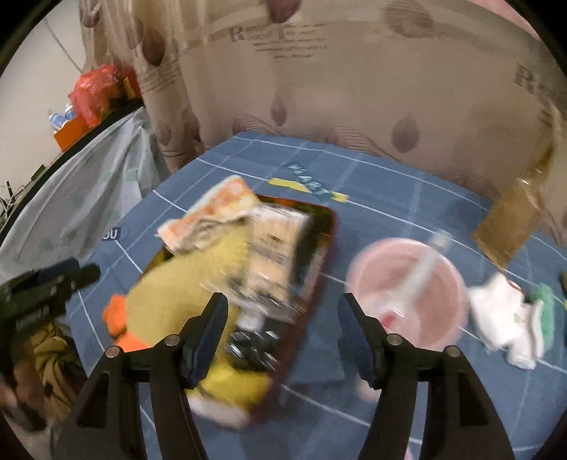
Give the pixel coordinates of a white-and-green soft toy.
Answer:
[510, 318]

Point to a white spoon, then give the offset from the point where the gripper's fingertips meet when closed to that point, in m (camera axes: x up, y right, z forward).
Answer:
(422,272), offset (0.009, 0.114, 0.022)

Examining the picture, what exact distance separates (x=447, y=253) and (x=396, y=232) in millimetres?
79

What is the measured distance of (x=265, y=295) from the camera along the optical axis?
16.7 centimetres

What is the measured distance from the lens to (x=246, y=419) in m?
0.11

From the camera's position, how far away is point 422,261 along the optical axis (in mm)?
151

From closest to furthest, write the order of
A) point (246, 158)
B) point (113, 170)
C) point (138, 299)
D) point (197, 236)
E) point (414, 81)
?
point (138, 299) < point (197, 236) < point (414, 81) < point (246, 158) < point (113, 170)

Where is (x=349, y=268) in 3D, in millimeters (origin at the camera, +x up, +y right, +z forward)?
(-32, 76, 235)

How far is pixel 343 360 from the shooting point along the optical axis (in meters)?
0.17

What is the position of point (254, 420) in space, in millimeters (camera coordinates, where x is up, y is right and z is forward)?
(-125, -19, 112)

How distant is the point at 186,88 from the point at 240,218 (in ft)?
1.47

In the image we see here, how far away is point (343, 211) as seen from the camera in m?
0.29

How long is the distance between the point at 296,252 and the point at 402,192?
23.0cm

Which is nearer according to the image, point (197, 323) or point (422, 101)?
point (197, 323)

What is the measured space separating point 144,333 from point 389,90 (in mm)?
466

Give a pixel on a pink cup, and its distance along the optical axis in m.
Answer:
(408,294), 0.161 m

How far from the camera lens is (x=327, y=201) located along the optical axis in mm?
309

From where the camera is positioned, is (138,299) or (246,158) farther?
(246,158)

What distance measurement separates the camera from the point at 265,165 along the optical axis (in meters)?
0.40

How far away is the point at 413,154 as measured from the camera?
335mm
